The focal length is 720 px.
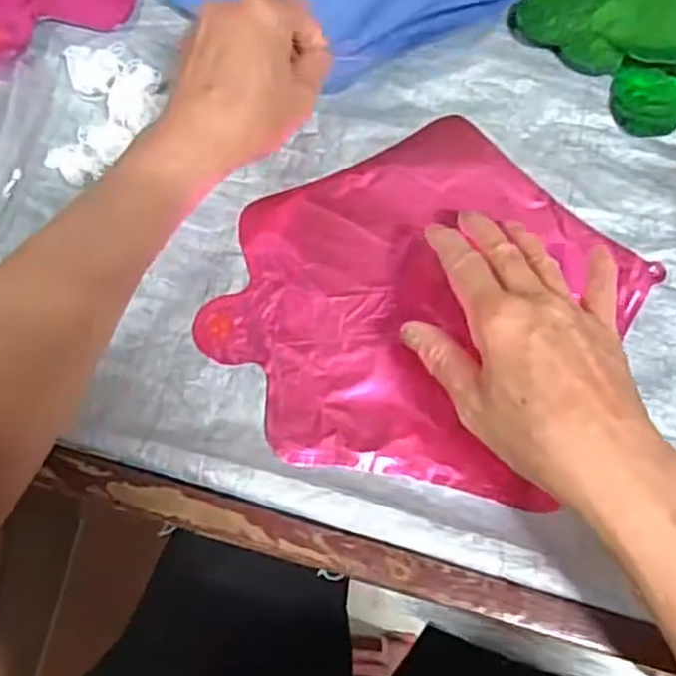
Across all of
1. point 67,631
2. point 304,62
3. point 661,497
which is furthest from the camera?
point 67,631

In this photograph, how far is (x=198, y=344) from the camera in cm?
42.4

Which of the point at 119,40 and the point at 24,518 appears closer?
the point at 119,40

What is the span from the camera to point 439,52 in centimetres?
48.3

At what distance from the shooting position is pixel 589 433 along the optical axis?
0.32 meters

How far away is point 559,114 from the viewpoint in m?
0.48

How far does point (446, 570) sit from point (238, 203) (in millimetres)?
244

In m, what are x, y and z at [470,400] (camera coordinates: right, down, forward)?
(0.064, 0.030, 0.360)

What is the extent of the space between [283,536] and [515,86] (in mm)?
325

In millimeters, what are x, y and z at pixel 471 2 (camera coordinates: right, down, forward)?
(92, -232, 487)

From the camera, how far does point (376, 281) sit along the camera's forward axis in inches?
17.34

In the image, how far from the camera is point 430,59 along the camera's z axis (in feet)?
1.58

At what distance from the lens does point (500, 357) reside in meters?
0.34

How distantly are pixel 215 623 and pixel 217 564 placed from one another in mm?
43

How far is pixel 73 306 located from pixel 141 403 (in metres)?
0.10

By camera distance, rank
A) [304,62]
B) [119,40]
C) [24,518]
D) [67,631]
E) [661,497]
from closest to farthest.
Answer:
[661,497] < [304,62] < [119,40] < [67,631] < [24,518]

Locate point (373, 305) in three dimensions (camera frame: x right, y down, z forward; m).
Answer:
(0.021, -0.020, 0.437)

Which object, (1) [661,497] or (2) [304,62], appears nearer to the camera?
(1) [661,497]

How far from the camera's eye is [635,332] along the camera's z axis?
445 millimetres

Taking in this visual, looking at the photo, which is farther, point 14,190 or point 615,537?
point 14,190

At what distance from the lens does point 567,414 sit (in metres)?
0.32

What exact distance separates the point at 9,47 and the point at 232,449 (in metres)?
0.31

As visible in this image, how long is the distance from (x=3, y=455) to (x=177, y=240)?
0.17 metres
